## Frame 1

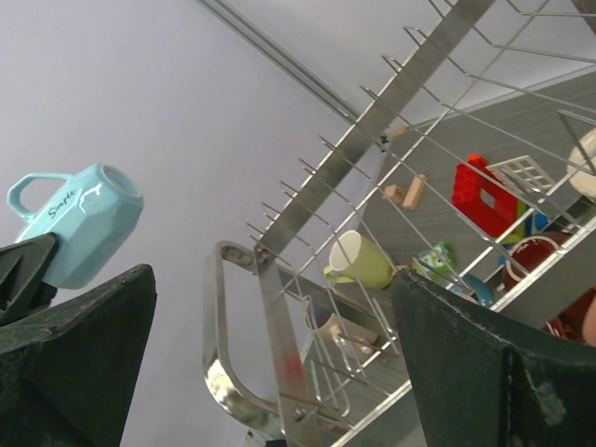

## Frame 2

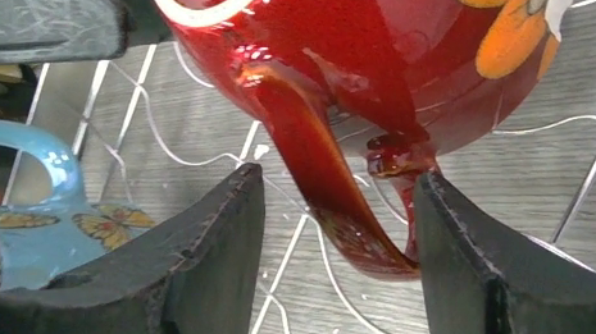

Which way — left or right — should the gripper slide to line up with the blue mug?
Left.
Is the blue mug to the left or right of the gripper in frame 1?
Left.
